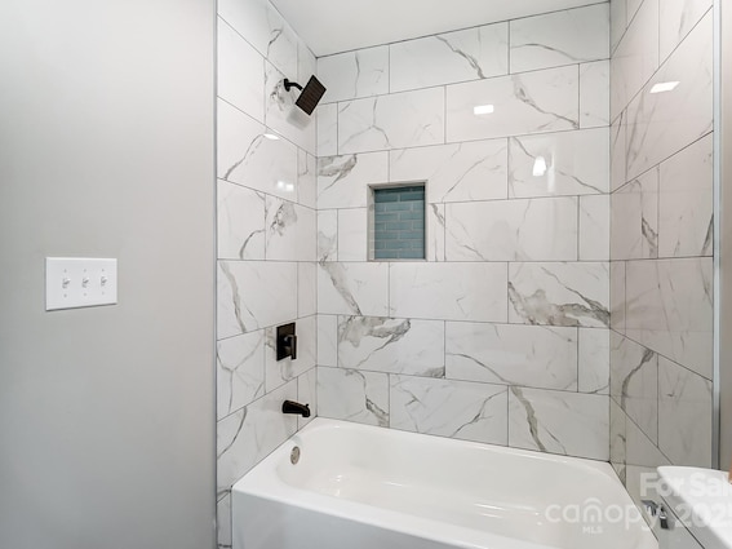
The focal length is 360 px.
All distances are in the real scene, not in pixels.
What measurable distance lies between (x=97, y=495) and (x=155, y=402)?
27cm

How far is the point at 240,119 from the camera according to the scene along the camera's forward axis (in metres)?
1.55

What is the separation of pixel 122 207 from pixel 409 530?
140 centimetres

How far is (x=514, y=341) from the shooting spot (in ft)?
6.18

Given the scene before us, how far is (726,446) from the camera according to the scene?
88cm

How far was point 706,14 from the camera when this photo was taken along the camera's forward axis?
96cm

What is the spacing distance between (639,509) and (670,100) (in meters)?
1.48

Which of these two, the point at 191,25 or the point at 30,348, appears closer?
the point at 30,348

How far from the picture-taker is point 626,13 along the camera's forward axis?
1529 mm

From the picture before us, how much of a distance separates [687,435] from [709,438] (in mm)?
115

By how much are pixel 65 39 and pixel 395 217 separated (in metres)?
1.58

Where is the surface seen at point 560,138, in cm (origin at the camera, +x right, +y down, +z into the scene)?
(96, -67, 180)

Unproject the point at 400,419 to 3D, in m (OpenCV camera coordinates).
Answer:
(0.20, 0.83, 2.08)

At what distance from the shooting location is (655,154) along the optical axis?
1.27 m

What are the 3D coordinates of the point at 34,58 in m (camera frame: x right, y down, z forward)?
(-0.79, -0.51, 0.85)

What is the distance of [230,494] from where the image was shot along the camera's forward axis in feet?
4.91

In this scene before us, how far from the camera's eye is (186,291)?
128 centimetres

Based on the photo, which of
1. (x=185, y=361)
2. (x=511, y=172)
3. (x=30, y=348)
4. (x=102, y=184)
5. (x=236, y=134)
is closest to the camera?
(x=30, y=348)

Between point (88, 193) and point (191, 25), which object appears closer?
point (88, 193)

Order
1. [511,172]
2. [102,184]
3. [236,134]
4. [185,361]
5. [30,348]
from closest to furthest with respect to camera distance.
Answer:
[30,348] < [102,184] < [185,361] < [236,134] < [511,172]

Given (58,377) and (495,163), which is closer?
(58,377)

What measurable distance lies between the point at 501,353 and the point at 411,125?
133cm

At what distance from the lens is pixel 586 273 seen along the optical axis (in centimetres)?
178
